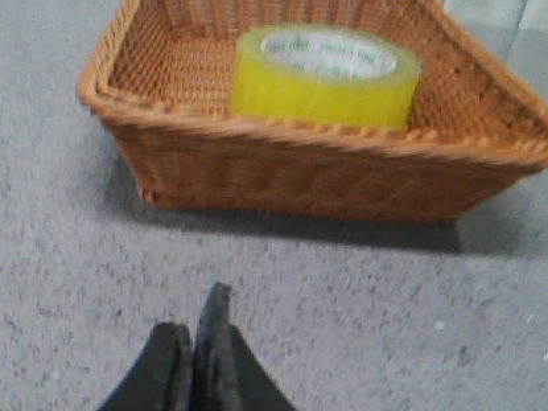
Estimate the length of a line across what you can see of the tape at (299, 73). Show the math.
True size ≈ 10.4 cm
Opposite edges: (235, 65), (416, 83)
Size in pixels = √((416 - 235)² + (83 - 65)²) = 182 px
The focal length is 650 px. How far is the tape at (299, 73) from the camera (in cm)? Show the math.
Distance = focal length · true size / size in pixels = 650 · 10.4 / 182 = 37.1 cm
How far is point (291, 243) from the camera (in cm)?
32.9
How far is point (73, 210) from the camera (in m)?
0.34
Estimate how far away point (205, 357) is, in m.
0.11
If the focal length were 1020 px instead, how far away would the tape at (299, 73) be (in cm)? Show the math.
Distance = focal length · true size / size in pixels = 1020 · 10.4 / 182 = 58.3 cm
